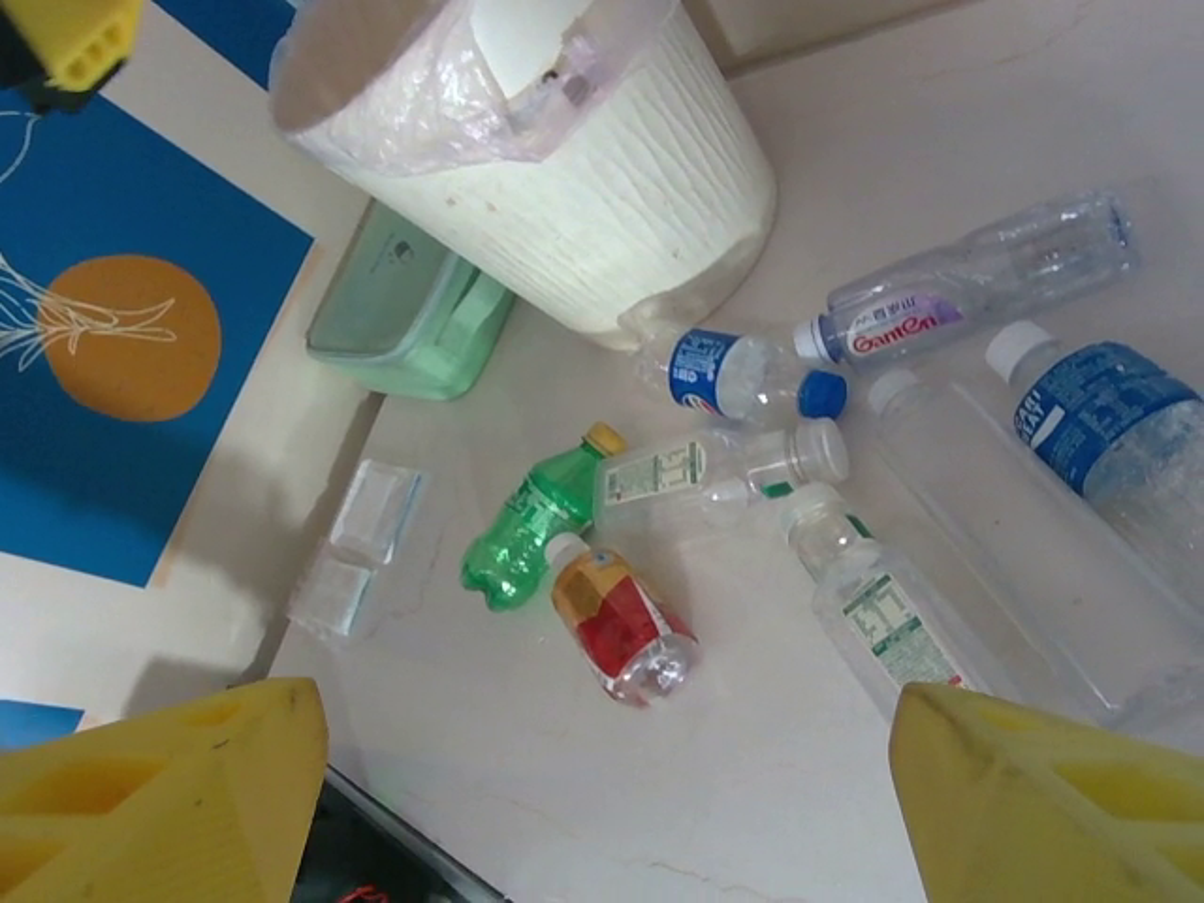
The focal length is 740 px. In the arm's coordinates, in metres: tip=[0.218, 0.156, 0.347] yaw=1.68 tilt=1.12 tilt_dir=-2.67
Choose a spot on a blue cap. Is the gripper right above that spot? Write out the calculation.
Blue cap: at (824, 390)
Going straight down, the gripper lands at: (1052, 839)
Error right in the picture ≈ -0.056 m
Error up in the picture ≈ 0.246 m
Picture right, in the arm's axes = (cos(yaw), sin(yaw)) = (cos(1.68), sin(1.68)) = (-0.109, 0.994)
Picture up, in the arm's axes = (-sin(yaw), cos(yaw)) = (-0.994, -0.109)
Move = error right × picture right + error up × picture up = -0.056 × (-0.109, 0.994) + 0.246 × (-0.994, -0.109) = (-0.238, -0.082) m
Goal = tip + move = (0.218, 0.156) + (-0.238, -0.082) = (-0.020, 0.074) m
Length of the move = √((-0.238)² + (-0.082)²) = 0.252 m
Lined up (within 0.02 m)? 0.252 ≥ 0.02, so no
